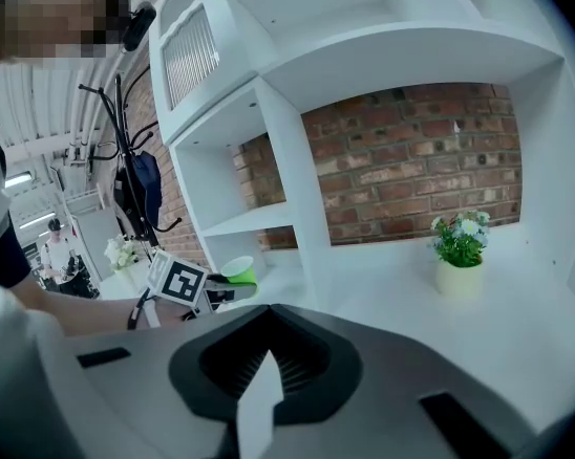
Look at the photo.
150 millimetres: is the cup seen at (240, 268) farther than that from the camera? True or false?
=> true
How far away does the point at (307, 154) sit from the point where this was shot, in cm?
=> Approximately 37.6 centimetres.
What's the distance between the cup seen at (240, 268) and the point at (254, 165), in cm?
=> Looks like 42.8 centimetres.
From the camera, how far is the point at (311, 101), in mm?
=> That's 336 millimetres.
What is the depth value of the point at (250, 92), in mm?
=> The depth is 215 millimetres.
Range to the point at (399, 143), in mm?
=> The point at (399, 143) sits about 404 millimetres away.
